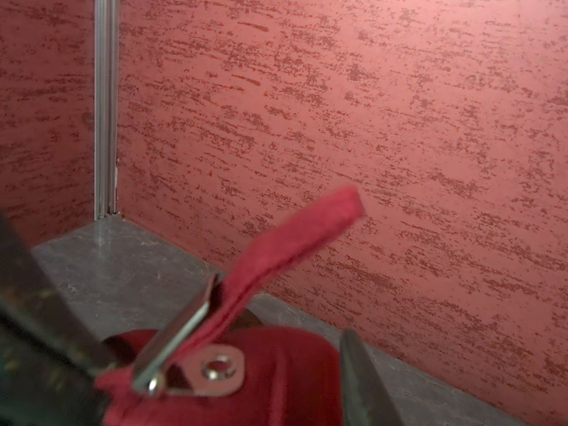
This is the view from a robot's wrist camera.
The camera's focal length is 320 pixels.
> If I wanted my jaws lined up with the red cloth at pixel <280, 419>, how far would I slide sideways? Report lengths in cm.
left: 0.5 centimetres
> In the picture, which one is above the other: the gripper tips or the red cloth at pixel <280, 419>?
the gripper tips
